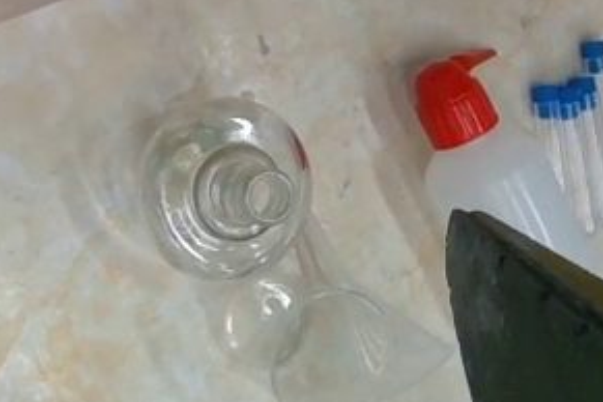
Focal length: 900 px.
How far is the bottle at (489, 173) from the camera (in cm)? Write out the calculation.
Physical size ≈ 5.9 cm
Edges: (432, 201), (544, 147)
Size in the image = √((544 - 432)² + (201 - 147)²) = 124 px
Depth = focal length · physical size / size in the image = 900 · 5.9 / 124 = 42.8 cm
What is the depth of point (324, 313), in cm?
44.4
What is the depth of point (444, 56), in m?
0.47
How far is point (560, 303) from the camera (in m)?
0.10
